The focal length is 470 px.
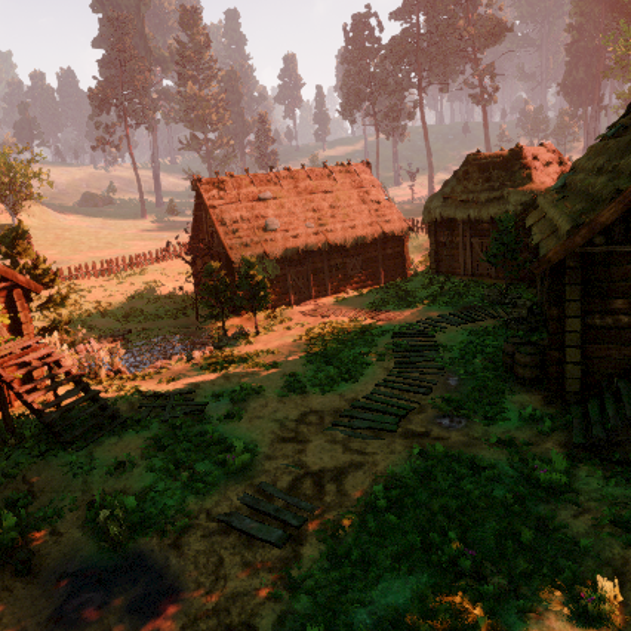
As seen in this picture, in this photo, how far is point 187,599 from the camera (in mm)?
7063

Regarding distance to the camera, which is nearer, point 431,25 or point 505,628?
point 505,628

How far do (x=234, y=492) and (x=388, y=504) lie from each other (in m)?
2.92

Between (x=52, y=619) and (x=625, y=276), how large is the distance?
40.9 feet

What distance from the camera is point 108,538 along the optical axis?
26.9ft

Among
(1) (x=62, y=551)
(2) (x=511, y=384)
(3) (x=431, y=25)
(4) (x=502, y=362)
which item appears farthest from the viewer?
(3) (x=431, y=25)

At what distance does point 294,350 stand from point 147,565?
427 inches

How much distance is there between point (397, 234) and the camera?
3040cm

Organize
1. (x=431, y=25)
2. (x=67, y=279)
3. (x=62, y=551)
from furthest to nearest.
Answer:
1. (x=431, y=25)
2. (x=67, y=279)
3. (x=62, y=551)

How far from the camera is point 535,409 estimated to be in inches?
452

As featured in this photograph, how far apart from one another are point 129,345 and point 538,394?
19295 millimetres

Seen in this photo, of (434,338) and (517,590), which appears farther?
(434,338)

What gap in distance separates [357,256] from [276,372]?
15927 mm

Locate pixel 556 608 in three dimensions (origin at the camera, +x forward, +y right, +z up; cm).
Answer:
(644, 298, -363)

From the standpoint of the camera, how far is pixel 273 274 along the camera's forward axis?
88.8 feet

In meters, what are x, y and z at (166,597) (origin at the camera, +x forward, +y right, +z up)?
(7.12, -2.21, -4.11)

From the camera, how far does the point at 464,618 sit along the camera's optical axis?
20.9 ft

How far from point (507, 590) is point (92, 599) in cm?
592

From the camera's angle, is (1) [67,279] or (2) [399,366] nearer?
(2) [399,366]

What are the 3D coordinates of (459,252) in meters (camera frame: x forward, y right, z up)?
(26.28, 7.79, 3.51)

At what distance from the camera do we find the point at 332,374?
1467cm

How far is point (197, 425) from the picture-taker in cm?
1229

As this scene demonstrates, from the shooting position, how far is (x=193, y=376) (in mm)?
16427
